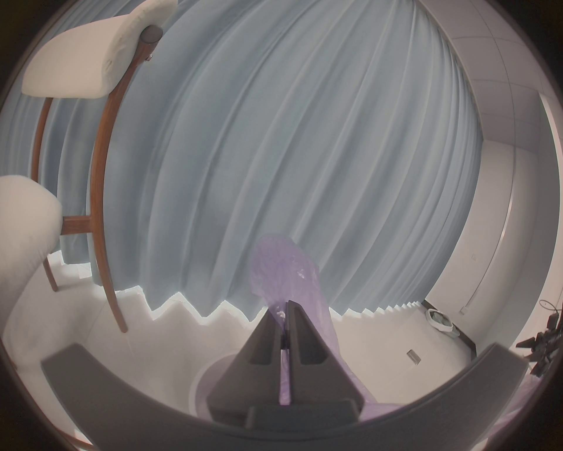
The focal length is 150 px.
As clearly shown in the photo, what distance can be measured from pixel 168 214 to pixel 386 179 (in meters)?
0.815

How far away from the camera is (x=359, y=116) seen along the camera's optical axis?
0.456 metres

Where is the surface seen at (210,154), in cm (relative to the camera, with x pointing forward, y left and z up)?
(38.8, 20.3, 20.6)

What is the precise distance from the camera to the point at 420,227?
0.778 meters

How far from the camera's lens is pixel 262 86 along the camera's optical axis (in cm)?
33.1

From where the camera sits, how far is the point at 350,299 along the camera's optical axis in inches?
31.16

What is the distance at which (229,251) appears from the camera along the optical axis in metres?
0.438

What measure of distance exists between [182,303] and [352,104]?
0.940m

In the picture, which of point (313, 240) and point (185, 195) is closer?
point (185, 195)

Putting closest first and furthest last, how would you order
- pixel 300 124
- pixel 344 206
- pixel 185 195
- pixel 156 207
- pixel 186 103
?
pixel 186 103
pixel 156 207
pixel 185 195
pixel 300 124
pixel 344 206

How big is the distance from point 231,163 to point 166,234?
267 mm

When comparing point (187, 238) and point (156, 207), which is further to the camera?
point (187, 238)

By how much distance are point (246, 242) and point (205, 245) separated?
14.6 cm

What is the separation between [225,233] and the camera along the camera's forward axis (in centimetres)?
39.8

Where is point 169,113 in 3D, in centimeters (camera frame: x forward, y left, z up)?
(30.0, 31.2, 31.6)

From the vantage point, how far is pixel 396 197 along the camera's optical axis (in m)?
0.559

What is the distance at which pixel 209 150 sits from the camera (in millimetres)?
378

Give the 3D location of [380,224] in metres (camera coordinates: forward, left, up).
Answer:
(0.592, -0.435, 0.008)

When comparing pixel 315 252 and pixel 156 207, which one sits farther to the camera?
pixel 315 252

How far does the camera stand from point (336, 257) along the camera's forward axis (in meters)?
0.673

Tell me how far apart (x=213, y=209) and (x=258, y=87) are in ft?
1.244

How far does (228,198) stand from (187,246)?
236 mm

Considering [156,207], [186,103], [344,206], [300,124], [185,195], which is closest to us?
[186,103]
